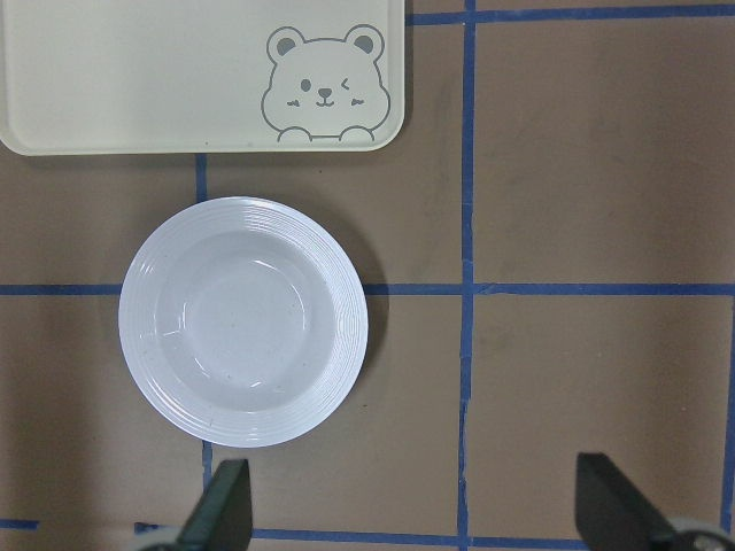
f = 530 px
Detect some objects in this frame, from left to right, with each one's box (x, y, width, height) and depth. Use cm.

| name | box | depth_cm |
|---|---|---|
| white plastic tray | [0, 0, 404, 155] | 49.0 |
| white plate | [118, 197, 250, 251] | 49.5 |

